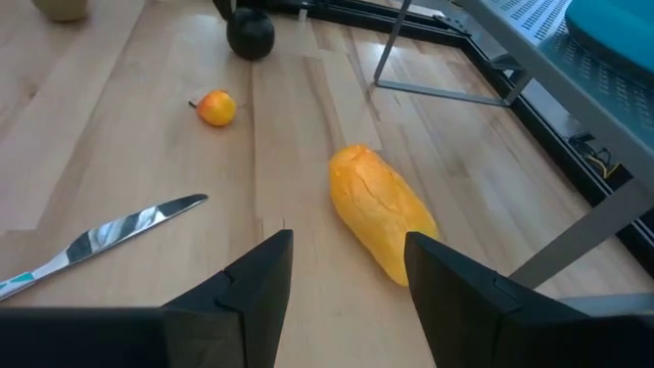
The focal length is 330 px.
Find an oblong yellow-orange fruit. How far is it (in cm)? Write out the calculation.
Pixel: (382, 211)
Endpoints: (355, 233), (409, 188)
Size in the image = √((409 − 355)² + (233 − 188)²) = 70 px
Physical size ≈ 5.2 cm
Distance from the camera = focal length × physical size ÷ size in the image = 330 × 5.2 ÷ 70 = 24.5 cm
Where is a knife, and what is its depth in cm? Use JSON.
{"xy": [107, 235], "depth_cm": 21.6}
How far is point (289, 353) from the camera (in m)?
0.20
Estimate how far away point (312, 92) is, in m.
0.39
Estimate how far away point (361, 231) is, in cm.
24.5
